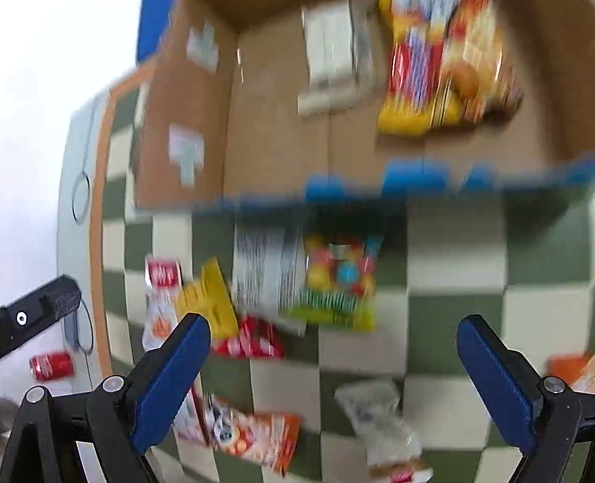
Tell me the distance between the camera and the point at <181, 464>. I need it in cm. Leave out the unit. 36.7
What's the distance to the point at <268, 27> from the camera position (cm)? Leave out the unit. 29.0
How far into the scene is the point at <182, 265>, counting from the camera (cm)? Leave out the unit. 34.2
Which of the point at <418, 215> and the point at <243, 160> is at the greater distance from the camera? point at <243, 160>
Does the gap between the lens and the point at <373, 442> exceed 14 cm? Yes.
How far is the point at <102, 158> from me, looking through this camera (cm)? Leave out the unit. 44.8
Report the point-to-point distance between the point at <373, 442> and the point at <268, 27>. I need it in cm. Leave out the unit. 42.9
